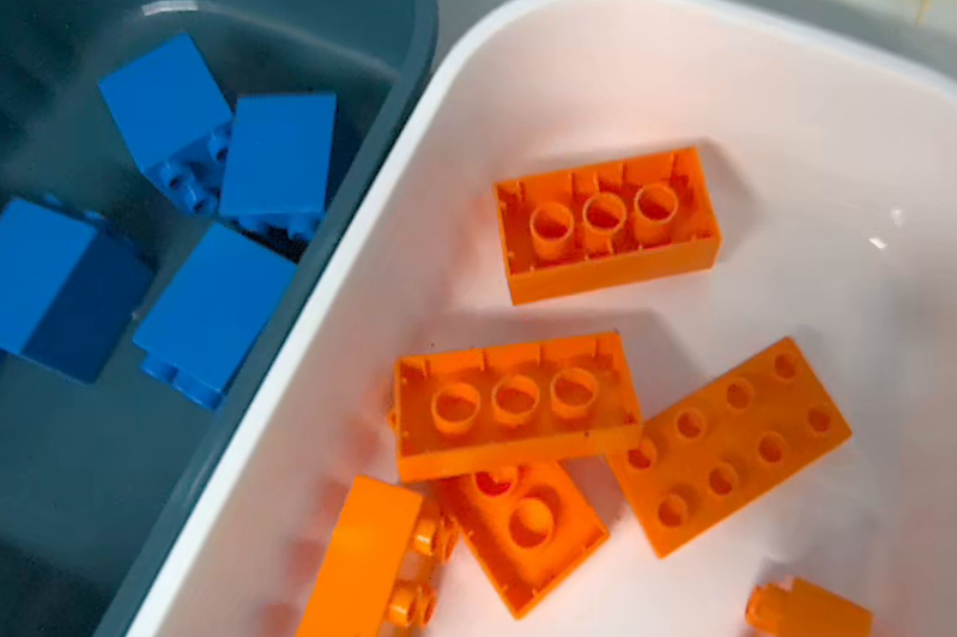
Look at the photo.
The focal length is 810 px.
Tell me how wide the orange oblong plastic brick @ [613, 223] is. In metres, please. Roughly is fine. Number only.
0.04
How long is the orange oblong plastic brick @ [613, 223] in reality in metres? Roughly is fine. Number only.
0.06
